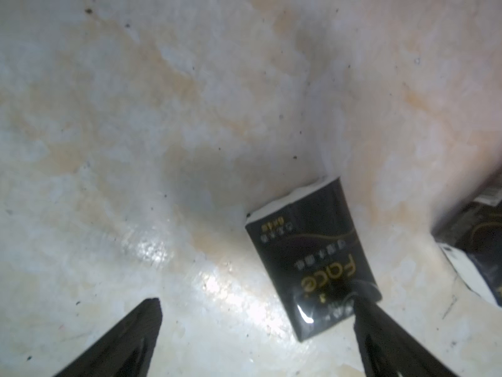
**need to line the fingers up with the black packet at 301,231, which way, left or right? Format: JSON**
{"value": "right"}

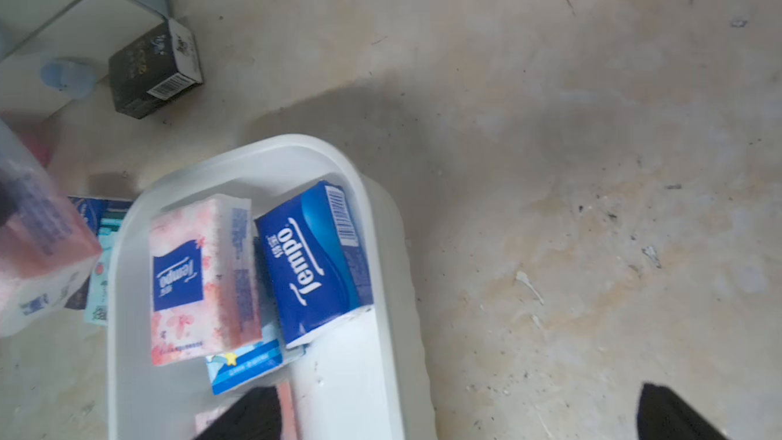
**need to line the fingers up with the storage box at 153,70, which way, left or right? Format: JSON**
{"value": "left"}

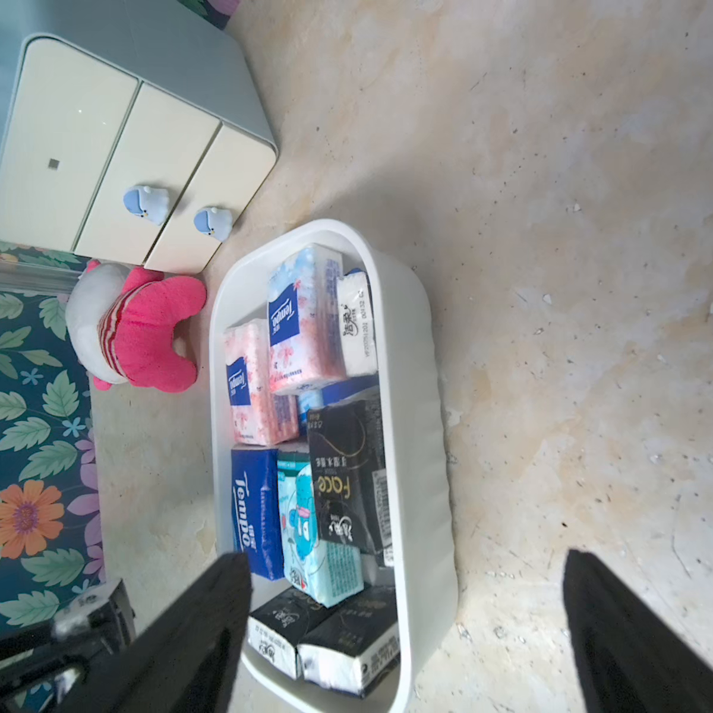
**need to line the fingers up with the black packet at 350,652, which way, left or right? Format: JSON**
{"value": "left"}

